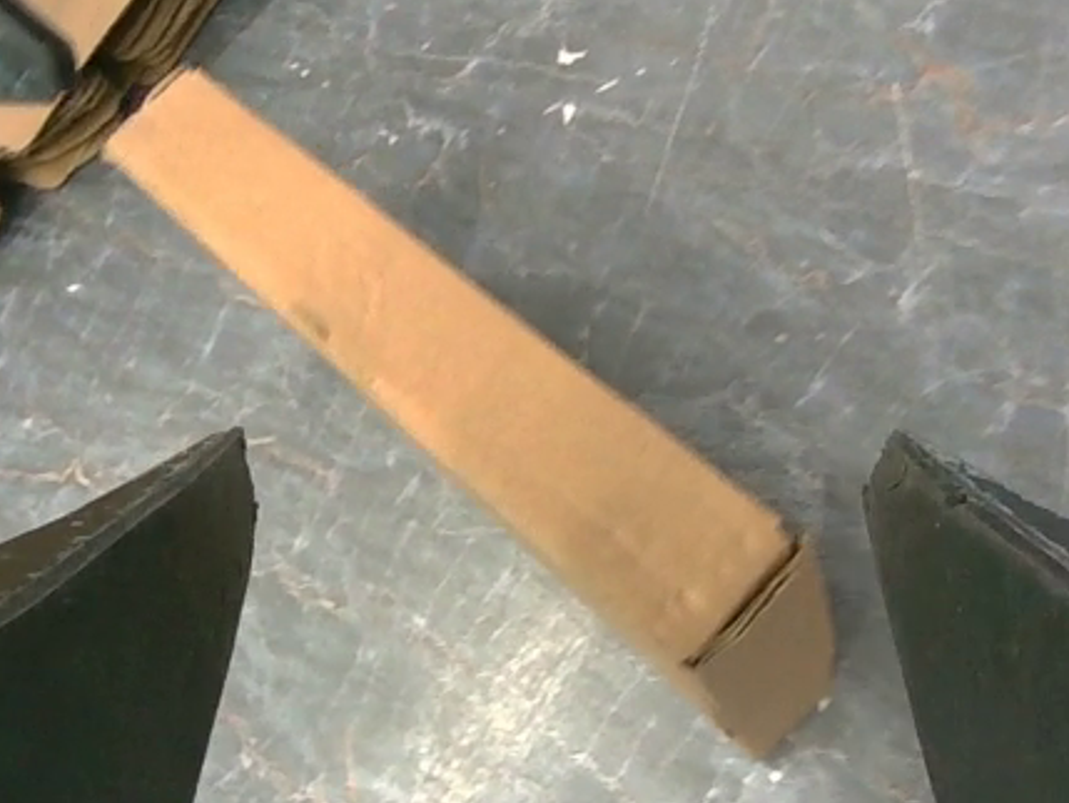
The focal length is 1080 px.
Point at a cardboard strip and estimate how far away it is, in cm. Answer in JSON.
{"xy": [659, 542], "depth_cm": 19.2}
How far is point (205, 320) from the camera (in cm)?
41.8
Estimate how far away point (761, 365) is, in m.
0.339
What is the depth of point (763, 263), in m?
0.352
